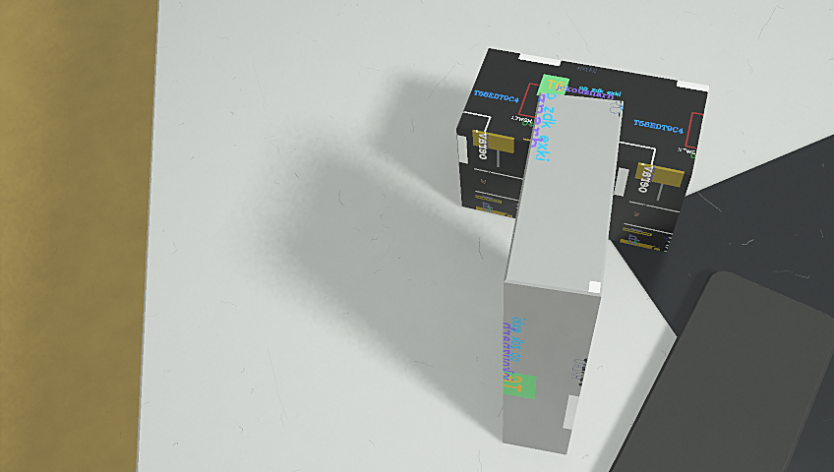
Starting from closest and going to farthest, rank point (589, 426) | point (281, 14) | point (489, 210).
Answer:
point (589, 426) → point (489, 210) → point (281, 14)

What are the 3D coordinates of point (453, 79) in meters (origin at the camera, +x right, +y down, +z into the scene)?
(0.026, -0.110, 0.553)

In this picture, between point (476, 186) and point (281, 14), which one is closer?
point (476, 186)

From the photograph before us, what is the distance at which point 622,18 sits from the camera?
1.874ft

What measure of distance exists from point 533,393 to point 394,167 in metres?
0.216

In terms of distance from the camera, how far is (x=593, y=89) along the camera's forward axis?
1.421 feet

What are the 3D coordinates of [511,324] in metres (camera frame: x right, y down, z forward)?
(0.035, 0.033, 0.292)

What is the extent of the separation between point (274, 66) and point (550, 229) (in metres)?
0.357

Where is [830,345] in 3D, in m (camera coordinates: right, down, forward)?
(0.216, 0.057, 0.411)

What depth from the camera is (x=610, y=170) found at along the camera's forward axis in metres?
0.288

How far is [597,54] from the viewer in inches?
21.80

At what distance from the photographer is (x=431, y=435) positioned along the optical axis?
0.414m

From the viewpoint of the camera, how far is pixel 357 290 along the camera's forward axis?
18.35 inches

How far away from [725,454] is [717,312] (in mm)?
79

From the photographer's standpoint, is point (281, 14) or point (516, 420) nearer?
point (516, 420)

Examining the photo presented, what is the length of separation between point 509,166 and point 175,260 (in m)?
0.215

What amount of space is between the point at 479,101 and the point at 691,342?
17.3 centimetres

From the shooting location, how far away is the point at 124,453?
3.486 ft

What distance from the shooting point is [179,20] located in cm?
61.4

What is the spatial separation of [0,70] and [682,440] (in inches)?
59.53

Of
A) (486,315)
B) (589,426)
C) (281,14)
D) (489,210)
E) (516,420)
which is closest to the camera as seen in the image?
(516,420)

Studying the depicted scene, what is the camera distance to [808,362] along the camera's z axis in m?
0.407
